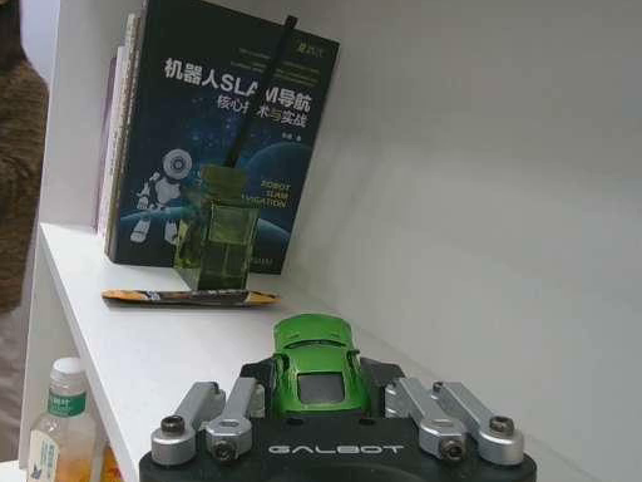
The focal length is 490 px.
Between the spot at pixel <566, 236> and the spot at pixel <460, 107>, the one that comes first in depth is the spot at pixel <566, 236>.
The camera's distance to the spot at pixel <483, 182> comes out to 35.7cm.
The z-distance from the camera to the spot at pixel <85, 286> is 40.2cm.
